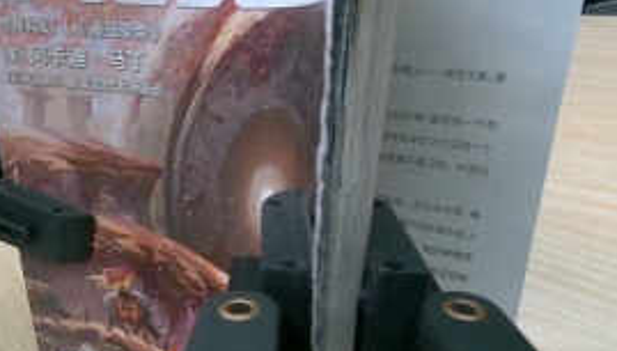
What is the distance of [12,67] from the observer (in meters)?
0.16

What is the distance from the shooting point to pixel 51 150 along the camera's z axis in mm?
171

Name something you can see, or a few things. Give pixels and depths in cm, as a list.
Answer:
- cover (170,95): 14.9 cm

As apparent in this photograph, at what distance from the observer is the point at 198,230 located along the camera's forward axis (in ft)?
0.52

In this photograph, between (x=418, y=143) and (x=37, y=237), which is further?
(x=37, y=237)

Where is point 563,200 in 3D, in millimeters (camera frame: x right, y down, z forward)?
(144, 15, 292)

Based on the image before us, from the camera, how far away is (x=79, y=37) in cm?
15.2

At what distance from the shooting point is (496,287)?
14.2 cm

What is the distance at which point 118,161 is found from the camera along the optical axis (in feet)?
0.54

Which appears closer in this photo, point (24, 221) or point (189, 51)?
point (189, 51)

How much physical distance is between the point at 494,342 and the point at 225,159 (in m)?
0.10

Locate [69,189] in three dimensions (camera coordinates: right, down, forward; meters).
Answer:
(-0.086, 0.005, 0.175)

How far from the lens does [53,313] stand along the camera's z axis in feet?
0.65

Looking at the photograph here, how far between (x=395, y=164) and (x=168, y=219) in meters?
0.08

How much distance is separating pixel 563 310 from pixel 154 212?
0.19 m

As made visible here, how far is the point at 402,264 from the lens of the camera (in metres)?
0.08

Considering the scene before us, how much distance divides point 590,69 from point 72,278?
15.34 inches

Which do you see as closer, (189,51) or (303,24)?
(303,24)
